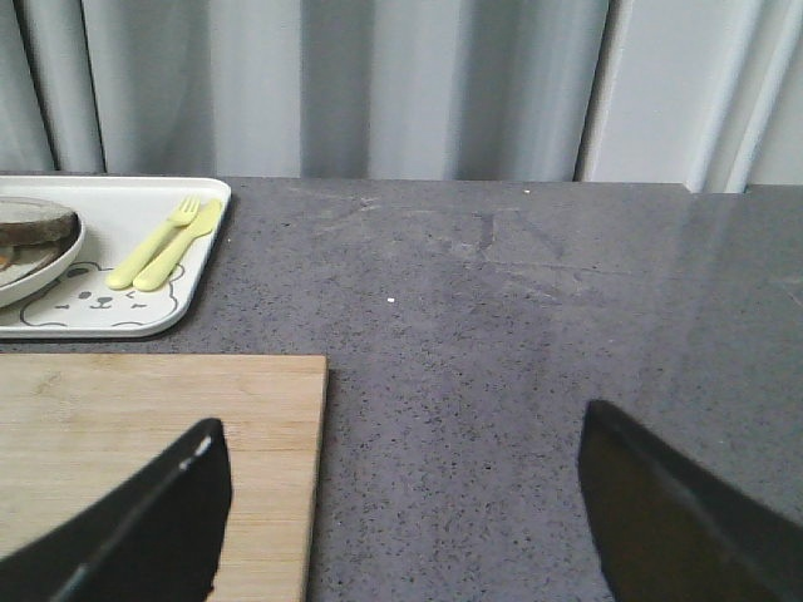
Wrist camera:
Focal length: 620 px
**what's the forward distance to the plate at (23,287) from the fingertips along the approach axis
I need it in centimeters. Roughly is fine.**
33 centimetres

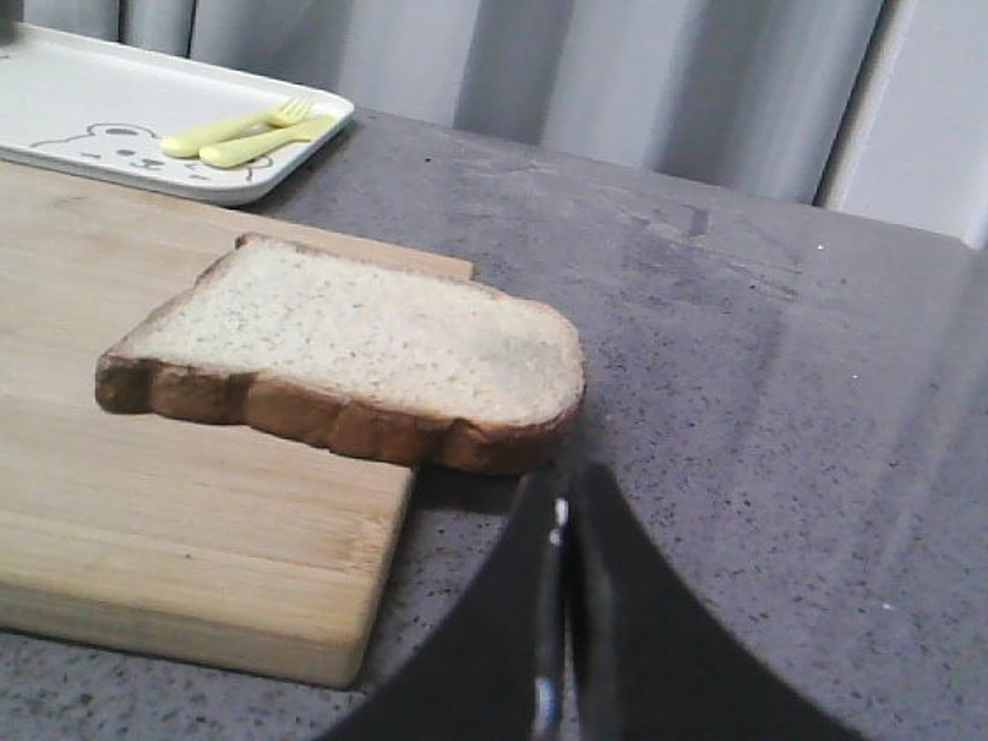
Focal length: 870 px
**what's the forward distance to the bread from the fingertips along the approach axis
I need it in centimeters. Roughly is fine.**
15 centimetres

